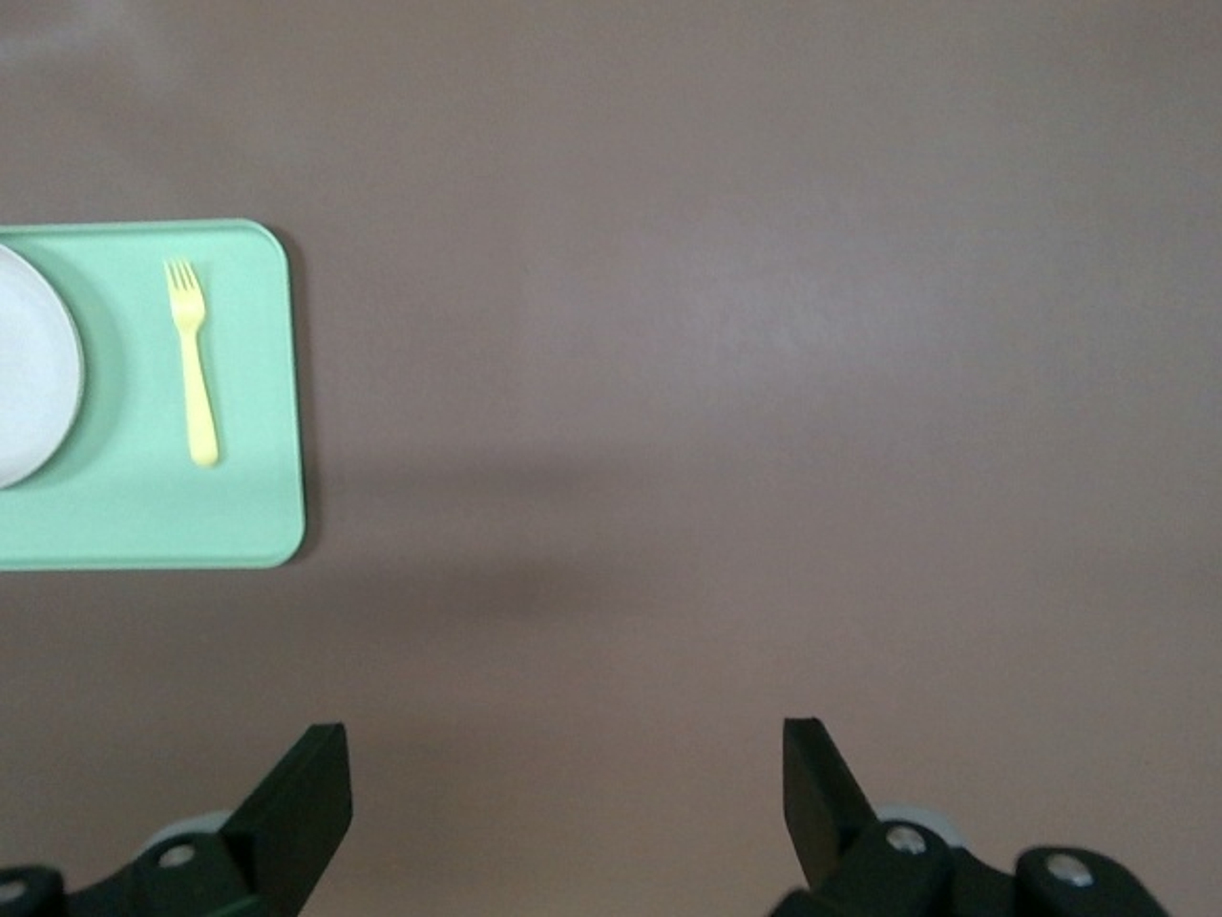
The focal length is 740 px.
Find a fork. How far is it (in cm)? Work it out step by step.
Location: (188, 310)
Edges: (181, 260), (209, 465)
Size in pixels = sqrt((209 - 181)^2 + (465 - 260)^2) = 207 px
True size: about 15.7 cm
Depth = focal length * true size / size in pixels = 740 * 15.7 / 207 = 56.1 cm
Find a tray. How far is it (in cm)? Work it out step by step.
Location: (121, 497)
Edges: (148, 225), (153, 567)
Size in pixels = sqrt((153 - 148)^2 + (567 - 225)^2) = 342 px
True size: about 26.7 cm
Depth = focal length * true size / size in pixels = 740 * 26.7 / 342 = 57.8 cm
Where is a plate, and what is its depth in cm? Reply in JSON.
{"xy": [41, 344], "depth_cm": 56.1}
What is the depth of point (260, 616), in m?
0.592
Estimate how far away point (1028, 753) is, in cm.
57.7
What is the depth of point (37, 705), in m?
0.609
